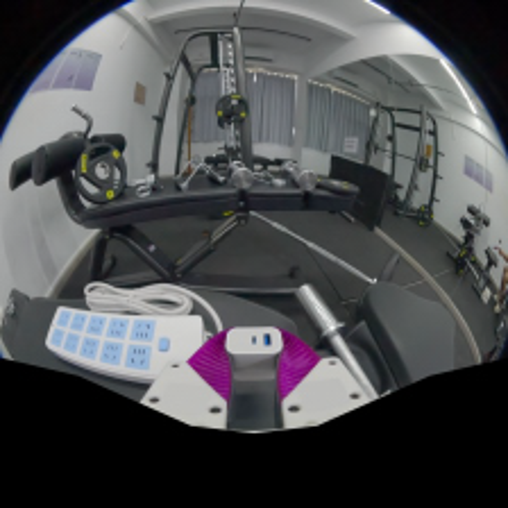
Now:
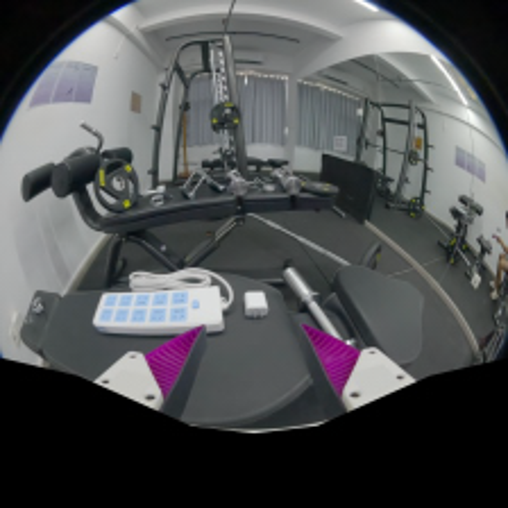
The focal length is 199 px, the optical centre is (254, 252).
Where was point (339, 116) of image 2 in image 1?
[348, 119]
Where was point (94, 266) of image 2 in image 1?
[83, 263]
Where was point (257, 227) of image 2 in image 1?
[261, 229]
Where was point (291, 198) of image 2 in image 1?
[305, 195]
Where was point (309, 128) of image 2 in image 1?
[318, 129]
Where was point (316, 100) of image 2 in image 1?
[326, 102]
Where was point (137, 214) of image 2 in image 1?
[120, 206]
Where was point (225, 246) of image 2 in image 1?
[225, 248]
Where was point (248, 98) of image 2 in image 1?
[256, 96]
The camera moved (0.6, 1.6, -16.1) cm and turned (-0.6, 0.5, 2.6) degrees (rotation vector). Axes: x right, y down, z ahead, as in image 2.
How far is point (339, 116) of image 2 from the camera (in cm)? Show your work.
Match in image 1: (348, 119)
Lens distortion: too large to triangulate
Depth ≈ 390.1 cm
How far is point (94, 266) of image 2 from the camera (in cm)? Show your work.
Match in image 1: (83, 263)
Lens distortion: too large to triangulate
Depth ≈ 126.0 cm
